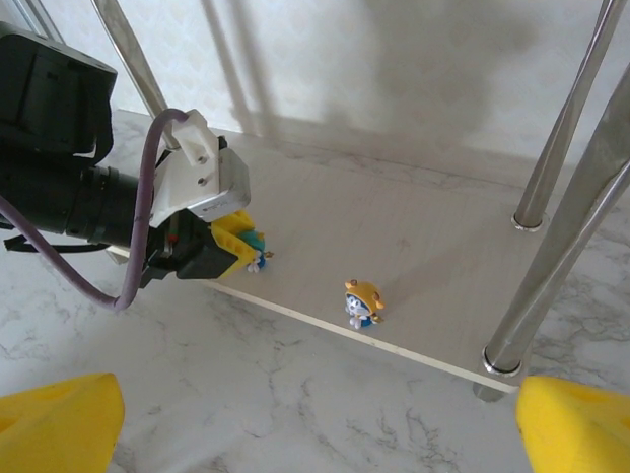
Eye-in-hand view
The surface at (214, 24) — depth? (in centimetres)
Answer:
54.3 cm
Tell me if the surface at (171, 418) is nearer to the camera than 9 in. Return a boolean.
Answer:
False
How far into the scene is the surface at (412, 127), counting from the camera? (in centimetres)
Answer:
52.9 cm
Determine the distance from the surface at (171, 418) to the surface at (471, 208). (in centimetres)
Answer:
37.3 cm
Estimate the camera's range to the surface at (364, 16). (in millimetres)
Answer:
447 mm
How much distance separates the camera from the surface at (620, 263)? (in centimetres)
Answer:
43.5 cm
